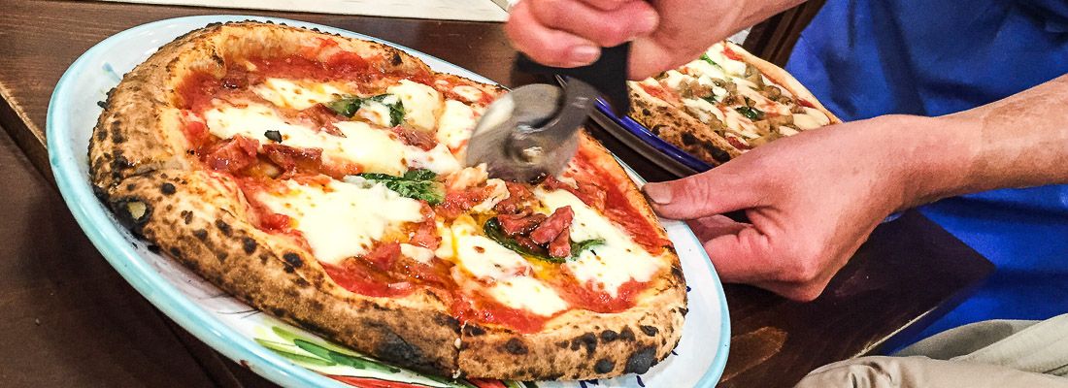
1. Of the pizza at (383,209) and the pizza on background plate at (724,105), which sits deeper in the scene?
The pizza on background plate is farther.
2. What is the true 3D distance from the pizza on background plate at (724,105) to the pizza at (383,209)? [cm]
roughly 40.0 centimeters
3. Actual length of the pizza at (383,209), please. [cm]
Somewhere around 24.5 centimeters.
